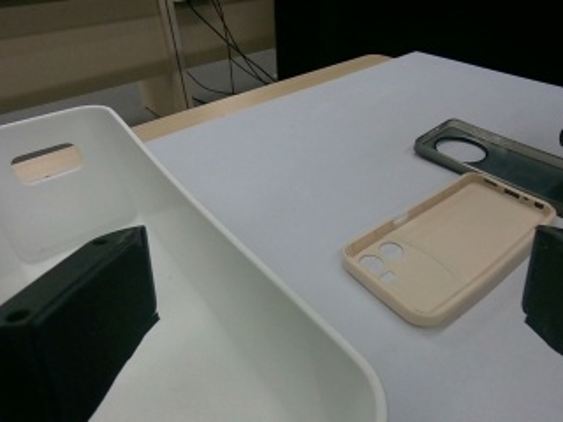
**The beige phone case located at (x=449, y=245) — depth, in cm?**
27.7cm

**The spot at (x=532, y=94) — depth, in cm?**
49.1cm

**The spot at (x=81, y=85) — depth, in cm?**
151.0cm

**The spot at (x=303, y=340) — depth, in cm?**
14.0cm

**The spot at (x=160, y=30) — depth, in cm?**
155.6cm

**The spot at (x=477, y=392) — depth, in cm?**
19.1cm

